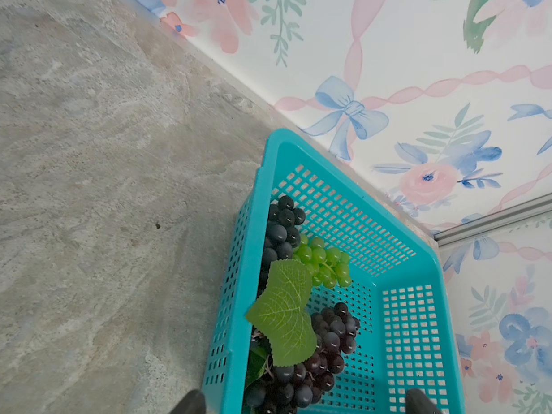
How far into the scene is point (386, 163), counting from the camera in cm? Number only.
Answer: 59.2
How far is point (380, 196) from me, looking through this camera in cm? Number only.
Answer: 64.2
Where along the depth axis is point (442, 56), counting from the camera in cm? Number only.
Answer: 41.5
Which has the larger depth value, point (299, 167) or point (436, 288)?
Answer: point (436, 288)
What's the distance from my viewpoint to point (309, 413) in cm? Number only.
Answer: 31.4
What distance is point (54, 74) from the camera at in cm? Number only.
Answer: 28.6
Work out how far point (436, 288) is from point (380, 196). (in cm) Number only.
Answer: 25.8
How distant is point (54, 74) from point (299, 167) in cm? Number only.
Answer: 22.5
